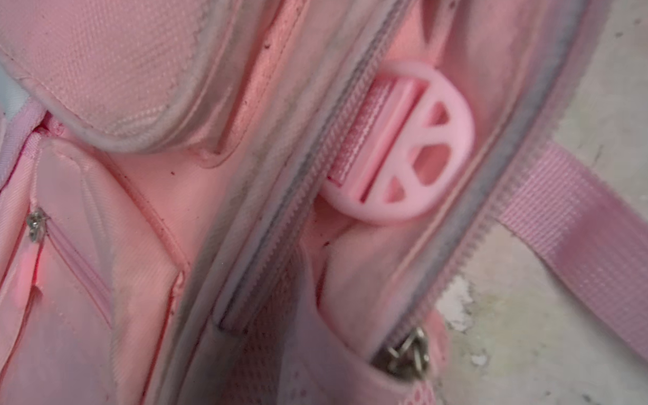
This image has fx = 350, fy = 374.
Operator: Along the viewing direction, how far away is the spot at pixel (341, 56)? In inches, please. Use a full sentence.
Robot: The depth of the spot at pixel (341, 56) is 2.9in.
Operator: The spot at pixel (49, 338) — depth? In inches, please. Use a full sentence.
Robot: From the lens, the spot at pixel (49, 338) is about 5.4in away.
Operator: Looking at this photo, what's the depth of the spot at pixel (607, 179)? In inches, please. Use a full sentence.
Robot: Looking through the camera, the spot at pixel (607, 179) is about 4.2in away.
